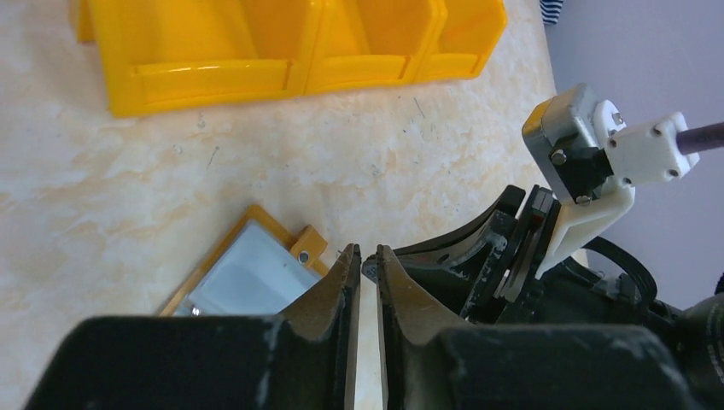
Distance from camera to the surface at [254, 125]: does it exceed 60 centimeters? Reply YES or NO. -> NO.
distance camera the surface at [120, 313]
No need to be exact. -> 21 centimeters.
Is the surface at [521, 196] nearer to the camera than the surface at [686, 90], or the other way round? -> The surface at [521, 196].
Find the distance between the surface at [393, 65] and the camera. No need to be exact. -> 31 centimeters.
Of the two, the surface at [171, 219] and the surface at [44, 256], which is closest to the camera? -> The surface at [44, 256].
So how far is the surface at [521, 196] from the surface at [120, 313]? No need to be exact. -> 23 centimeters.
